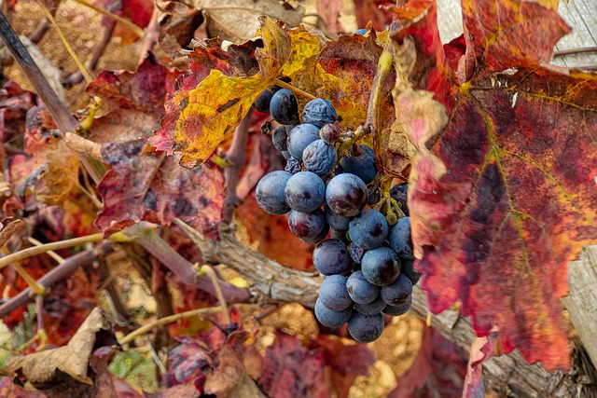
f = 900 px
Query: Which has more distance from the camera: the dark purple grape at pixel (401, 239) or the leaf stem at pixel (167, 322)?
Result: The leaf stem.
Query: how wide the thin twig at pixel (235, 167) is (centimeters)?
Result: Approx. 0.8 centimeters.
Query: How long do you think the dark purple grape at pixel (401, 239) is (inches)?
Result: Approx. 0.5 inches.
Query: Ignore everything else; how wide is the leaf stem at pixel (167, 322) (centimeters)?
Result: Approx. 0.3 centimeters.
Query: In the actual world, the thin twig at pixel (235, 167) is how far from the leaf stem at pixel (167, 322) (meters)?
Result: Approx. 0.095 meters.
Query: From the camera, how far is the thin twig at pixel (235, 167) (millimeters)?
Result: Approx. 435 millimeters.
